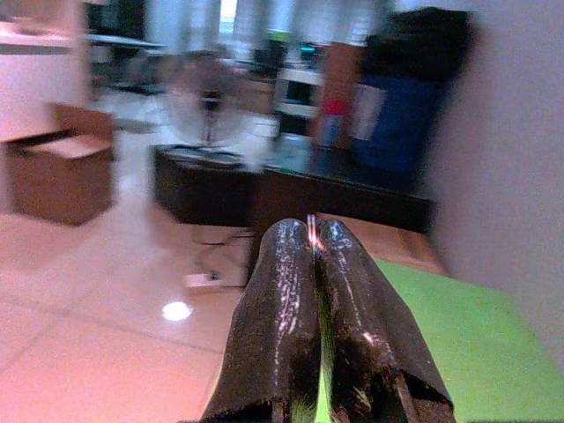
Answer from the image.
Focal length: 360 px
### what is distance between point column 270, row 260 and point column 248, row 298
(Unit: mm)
10 mm

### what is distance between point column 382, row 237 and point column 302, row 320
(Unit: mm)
895 mm

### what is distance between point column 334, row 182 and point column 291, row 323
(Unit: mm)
932 mm

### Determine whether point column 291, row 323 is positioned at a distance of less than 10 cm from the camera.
yep

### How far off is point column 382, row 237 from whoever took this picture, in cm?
91.8 cm

